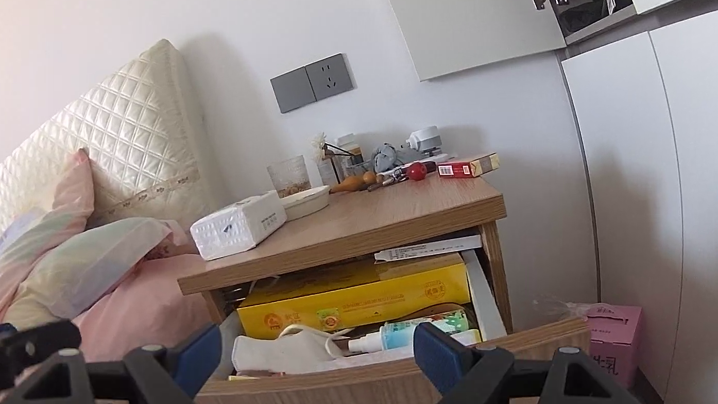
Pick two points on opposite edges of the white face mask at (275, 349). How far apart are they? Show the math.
Physical span ≈ 11.9 cm
Edge pixels: (233, 349), (340, 349)
Apparent span = 340 - 233 = 107 px
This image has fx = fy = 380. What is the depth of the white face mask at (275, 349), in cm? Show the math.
Distance from the camera = focal length * physical span / apparent span = 380 * 11.9 / 107 = 42.3 cm
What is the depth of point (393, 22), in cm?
73.3
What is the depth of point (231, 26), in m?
0.812
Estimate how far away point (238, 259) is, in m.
0.470
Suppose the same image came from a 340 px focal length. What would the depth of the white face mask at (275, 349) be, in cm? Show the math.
Distance from the camera = focal length * physical span / apparent span = 340 * 11.9 / 107 = 37.8 cm
